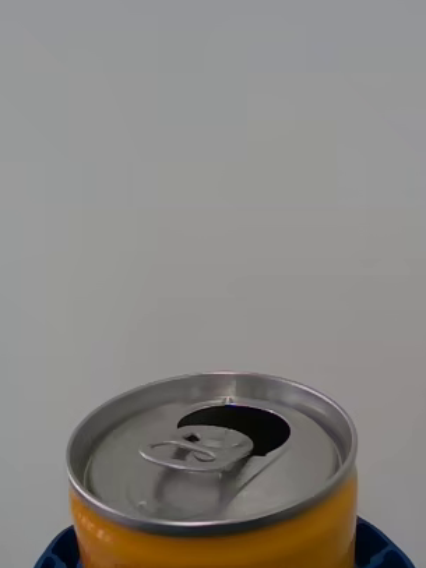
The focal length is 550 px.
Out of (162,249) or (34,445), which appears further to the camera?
(34,445)

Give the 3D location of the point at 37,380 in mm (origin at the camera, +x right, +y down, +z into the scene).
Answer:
(-121, 67, 374)

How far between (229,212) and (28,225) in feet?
0.436

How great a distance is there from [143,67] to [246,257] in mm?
123

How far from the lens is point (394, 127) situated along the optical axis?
0.971 feet

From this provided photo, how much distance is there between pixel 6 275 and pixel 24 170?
0.069m

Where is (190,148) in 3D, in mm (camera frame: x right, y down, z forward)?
(-13, -77, 326)

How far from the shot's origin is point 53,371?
0.370 metres

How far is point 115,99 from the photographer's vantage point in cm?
33.4

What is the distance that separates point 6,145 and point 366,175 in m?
0.221

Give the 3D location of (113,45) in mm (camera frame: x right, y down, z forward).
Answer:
(-57, -136, 330)

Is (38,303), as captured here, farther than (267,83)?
Yes

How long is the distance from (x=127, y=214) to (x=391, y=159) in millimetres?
155

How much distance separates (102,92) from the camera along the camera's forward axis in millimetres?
335

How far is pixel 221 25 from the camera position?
1.025ft

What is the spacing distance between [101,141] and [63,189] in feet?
0.126

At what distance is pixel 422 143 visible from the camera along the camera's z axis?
0.293 meters

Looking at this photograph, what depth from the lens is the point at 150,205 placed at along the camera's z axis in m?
0.336

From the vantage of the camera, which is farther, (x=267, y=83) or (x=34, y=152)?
(x=34, y=152)

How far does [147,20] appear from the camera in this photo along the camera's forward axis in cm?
32.3

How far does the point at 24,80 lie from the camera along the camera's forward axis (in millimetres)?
346
